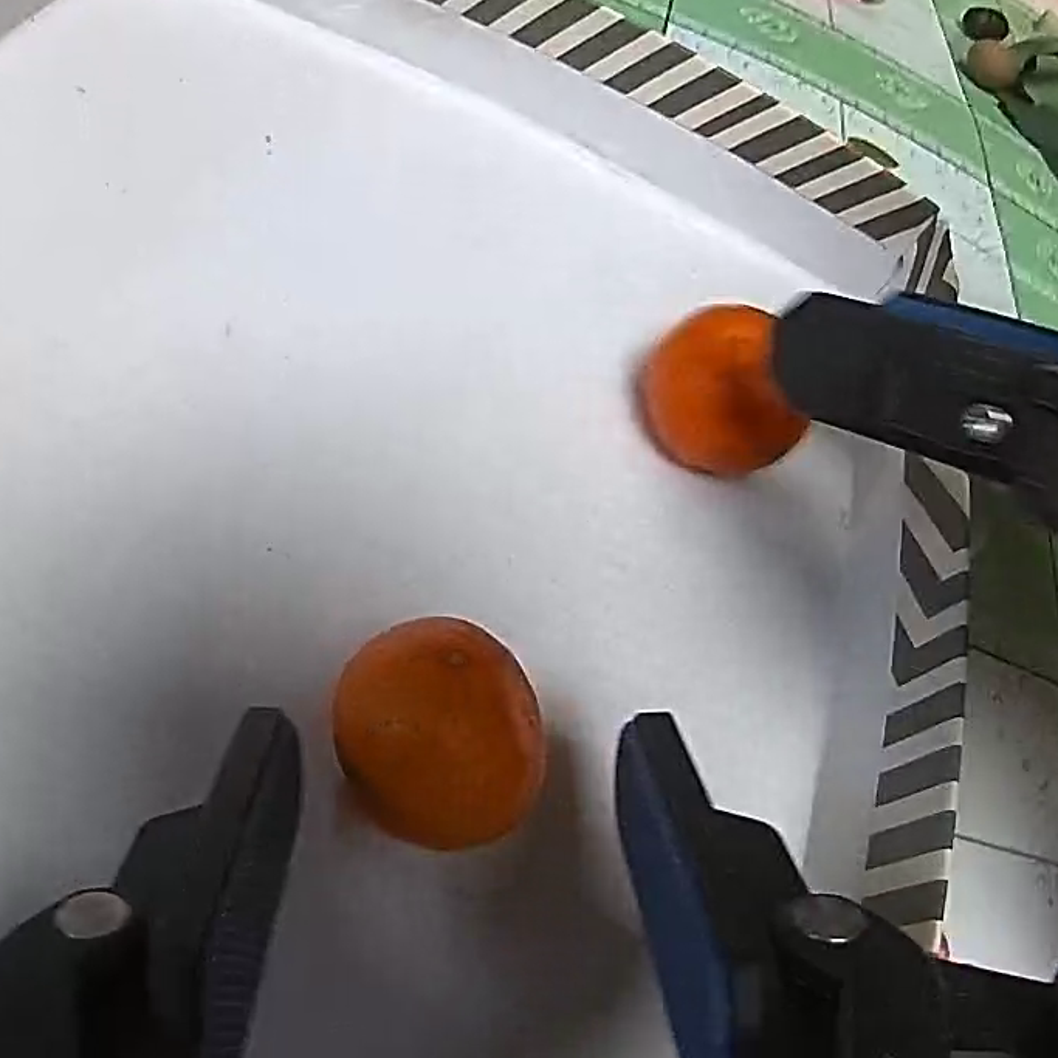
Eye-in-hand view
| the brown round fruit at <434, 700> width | 2.7 centimetres |
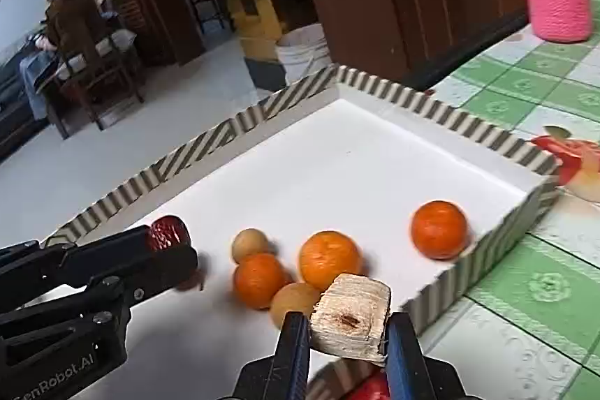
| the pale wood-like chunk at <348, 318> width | 2.0 centimetres |
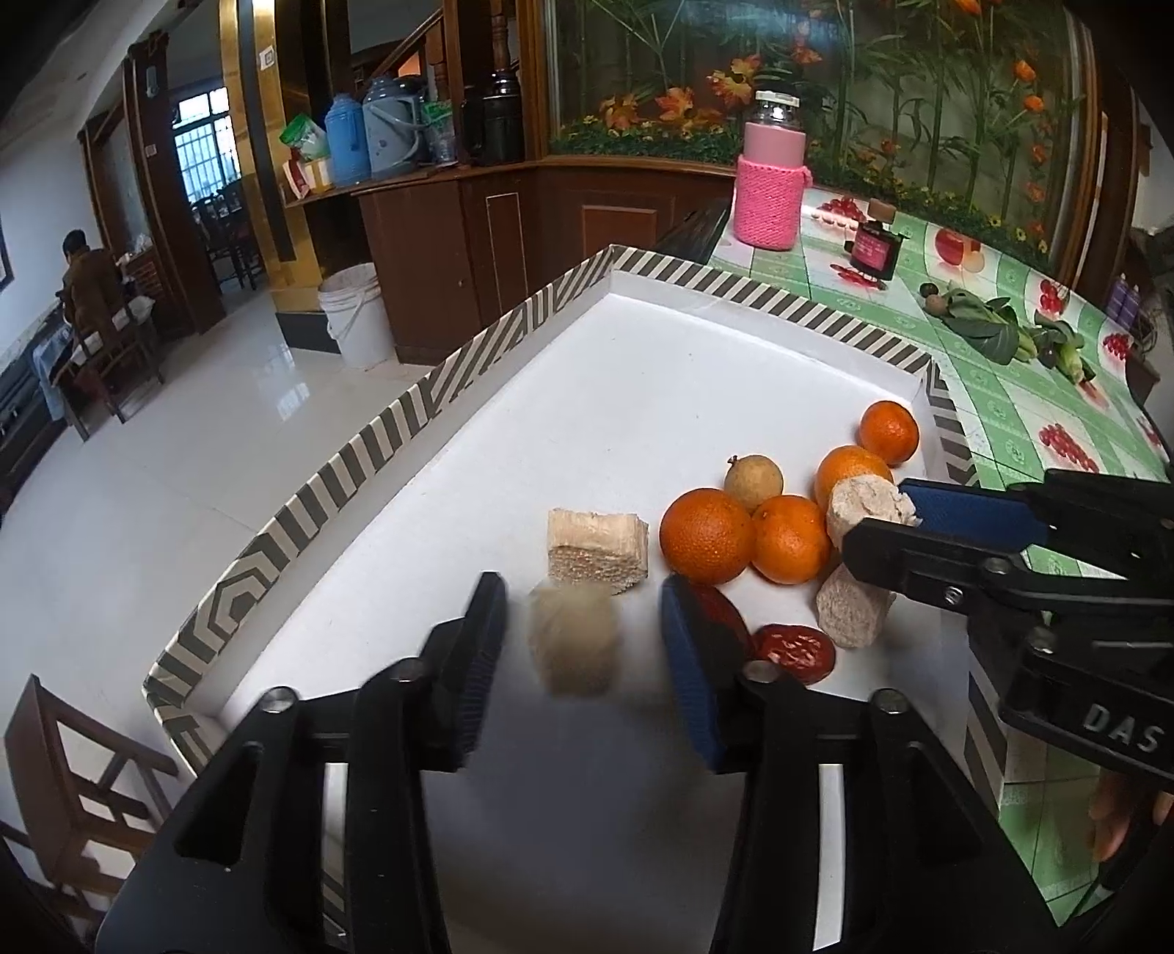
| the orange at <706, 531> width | 3.1 centimetres |
